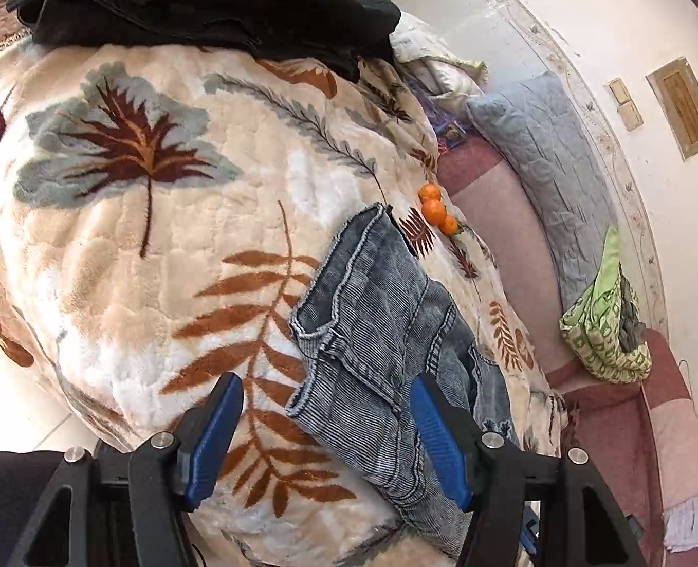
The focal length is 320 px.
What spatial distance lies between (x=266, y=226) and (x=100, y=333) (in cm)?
11.6

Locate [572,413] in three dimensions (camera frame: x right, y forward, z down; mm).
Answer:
(744, 777, 409)

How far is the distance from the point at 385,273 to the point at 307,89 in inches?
9.80

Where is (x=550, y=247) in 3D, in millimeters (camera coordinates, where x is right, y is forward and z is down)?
(537, 714, -101)

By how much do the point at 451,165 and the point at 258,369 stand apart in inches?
28.07

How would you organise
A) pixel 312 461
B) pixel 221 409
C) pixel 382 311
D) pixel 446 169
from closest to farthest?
pixel 221 409 → pixel 312 461 → pixel 382 311 → pixel 446 169

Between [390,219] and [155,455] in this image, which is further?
[390,219]

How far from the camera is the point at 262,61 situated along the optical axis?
0.29m

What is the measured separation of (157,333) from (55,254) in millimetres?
67

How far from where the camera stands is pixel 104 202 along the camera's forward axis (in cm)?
11.8

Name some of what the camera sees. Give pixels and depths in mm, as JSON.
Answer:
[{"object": "blanket", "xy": [146, 251], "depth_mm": 129}, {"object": "pants", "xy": [377, 333], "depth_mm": 181}]

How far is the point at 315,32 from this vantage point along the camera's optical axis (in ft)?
1.09

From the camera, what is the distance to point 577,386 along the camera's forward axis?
0.82m

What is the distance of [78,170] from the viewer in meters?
0.11

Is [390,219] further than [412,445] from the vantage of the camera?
Yes

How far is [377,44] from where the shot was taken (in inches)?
22.81

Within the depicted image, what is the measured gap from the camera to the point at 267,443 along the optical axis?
14.2 cm

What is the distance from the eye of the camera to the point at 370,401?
15.1cm
